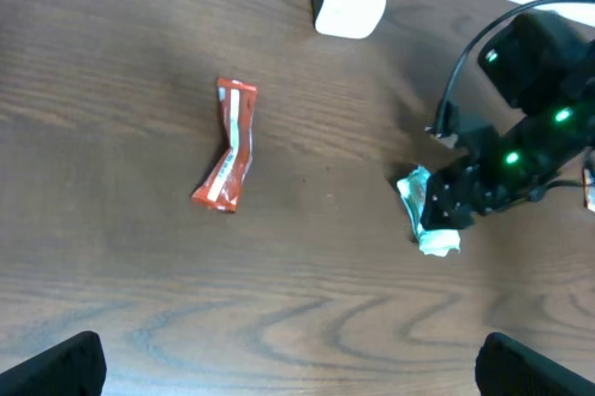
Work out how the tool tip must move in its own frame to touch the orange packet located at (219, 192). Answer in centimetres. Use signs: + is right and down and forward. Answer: [-7.9, 9.4, 32.8]
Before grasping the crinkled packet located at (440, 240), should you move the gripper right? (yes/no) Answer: yes
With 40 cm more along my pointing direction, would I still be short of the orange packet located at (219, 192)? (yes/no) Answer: no
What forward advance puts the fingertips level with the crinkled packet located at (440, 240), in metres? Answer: 0.361
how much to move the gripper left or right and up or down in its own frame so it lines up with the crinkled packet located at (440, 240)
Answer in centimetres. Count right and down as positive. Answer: [19.0, 17.4]
